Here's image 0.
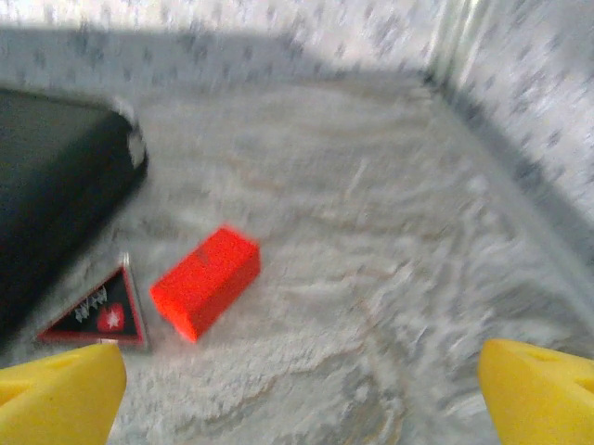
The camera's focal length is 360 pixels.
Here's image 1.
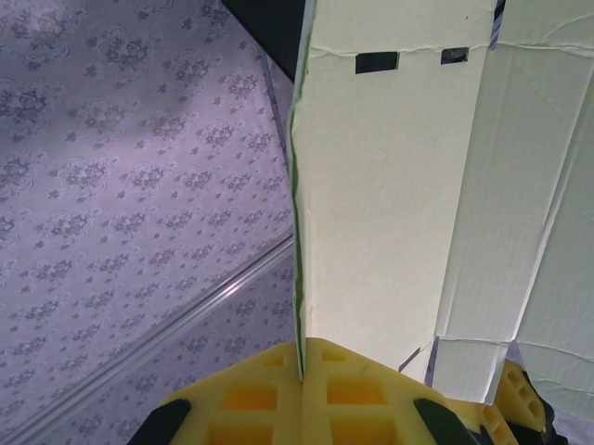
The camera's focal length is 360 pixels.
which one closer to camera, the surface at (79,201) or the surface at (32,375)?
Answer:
surface at (79,201)
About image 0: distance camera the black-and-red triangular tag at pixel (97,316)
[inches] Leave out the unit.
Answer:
8.1
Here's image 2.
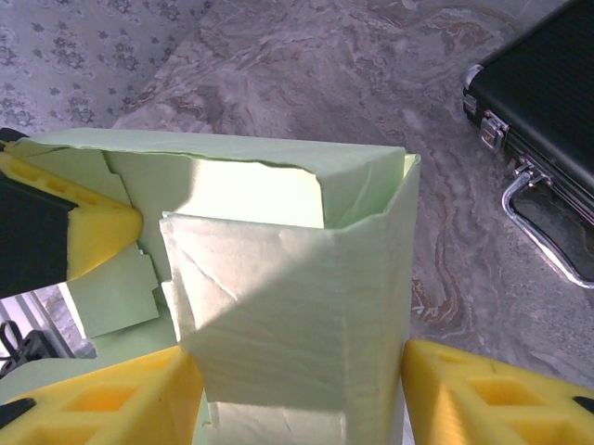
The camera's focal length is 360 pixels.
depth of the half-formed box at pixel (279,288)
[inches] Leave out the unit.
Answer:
2.8
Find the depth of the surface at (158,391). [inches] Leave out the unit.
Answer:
2.7
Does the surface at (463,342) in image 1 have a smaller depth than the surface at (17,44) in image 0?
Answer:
Yes.
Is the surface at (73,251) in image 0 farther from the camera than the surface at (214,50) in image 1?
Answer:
No.
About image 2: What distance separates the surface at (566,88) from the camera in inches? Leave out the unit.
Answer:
10.8
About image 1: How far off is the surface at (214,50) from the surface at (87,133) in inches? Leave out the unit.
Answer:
7.9
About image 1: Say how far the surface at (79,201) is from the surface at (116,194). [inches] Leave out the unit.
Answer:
2.0
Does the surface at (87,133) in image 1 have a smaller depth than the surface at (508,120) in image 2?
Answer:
No.
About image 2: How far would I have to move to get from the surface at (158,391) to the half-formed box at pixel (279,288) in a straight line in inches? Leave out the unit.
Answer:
1.2
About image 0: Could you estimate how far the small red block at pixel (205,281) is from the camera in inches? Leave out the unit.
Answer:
7.8
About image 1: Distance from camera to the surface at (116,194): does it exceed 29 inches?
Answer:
No.
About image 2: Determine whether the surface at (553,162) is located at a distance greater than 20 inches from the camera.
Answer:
No.
